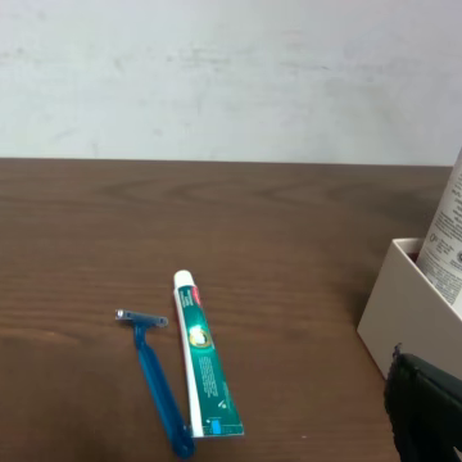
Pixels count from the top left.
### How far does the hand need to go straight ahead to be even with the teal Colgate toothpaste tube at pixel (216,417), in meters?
Close to 0.112m.

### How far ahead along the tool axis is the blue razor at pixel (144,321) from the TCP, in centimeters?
19.8cm.

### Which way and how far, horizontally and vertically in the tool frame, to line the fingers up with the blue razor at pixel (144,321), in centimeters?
The gripper should go 2.8cm left and 14.0cm down.

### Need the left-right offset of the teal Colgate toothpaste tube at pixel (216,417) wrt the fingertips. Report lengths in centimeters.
Around 2.3cm right.

